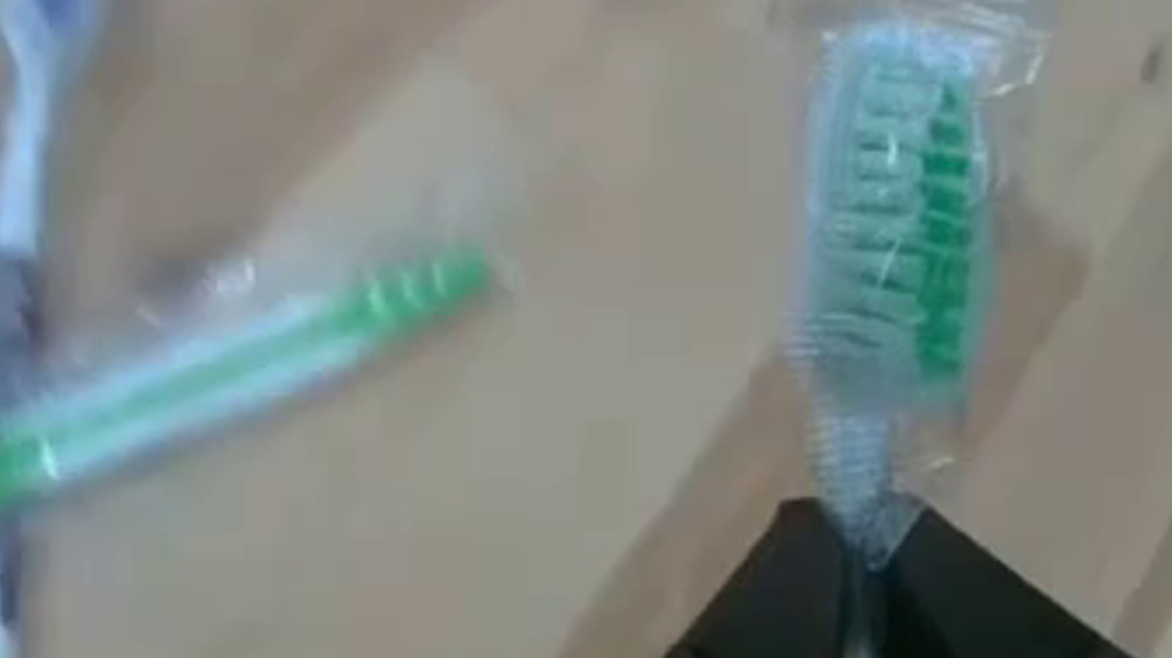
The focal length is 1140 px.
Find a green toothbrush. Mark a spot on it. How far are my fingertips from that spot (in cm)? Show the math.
Where the fingertips would meet: pixel (861, 531), depth ≈ 11.0 cm
Green toothbrush: pixel (208, 379), depth ≈ 18.9 cm
Ahead = object depth - fingertip depth = 18.9 - 11.0 = 7.9 cm
Right of the fingertips ≈ -10.2 cm
Down from the fingertips ≈ -1.1 cm
Total distance = √(ahead² + right² + down²) = √(7.9² + (-10.2)² + (-1.1)²) = 12.9 cm
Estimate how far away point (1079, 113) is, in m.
0.253
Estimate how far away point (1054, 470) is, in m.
0.234
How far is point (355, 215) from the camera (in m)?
0.207
